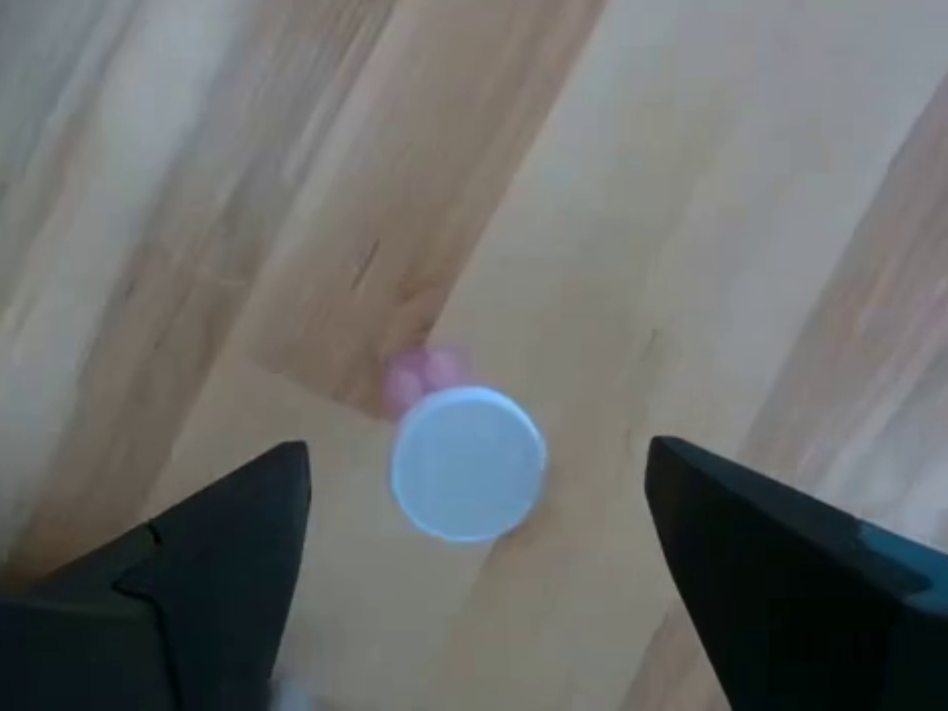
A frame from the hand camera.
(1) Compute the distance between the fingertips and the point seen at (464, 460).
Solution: I estimate 0.005 m.
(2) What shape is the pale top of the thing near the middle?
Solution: Round, like a circle
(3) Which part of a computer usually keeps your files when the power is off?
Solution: The storage drive
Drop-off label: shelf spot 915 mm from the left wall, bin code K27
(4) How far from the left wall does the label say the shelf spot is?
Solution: The label says the shelf spot is 915 mm from the left wall.
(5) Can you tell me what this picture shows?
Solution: Two dark gripper fingers reach in over a striped wooden surface, on either side of a small object with a round, pale bluish-white top and a bit of pink showing behind it.
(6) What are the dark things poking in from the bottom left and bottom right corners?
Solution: Gripper fingers
